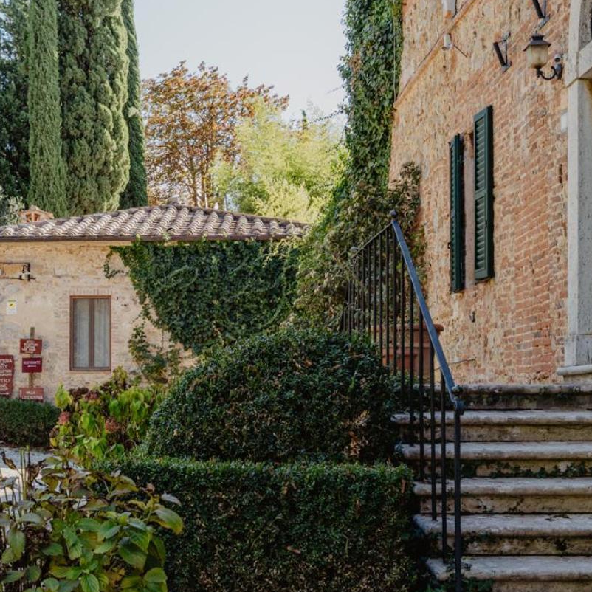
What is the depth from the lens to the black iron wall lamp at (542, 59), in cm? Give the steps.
Opposite edges: (530, 38), (561, 78)
Physical span across the view ≈ 36.1 cm
Apparent span = √((561 − 530)² + (78 − 38)²) = 51 px
Focal length ≈ 1050 px
Distance from the camera = focal length × physical span ÷ apparent span = 1050 × 36.1 ÷ 51 = 743.2 cm
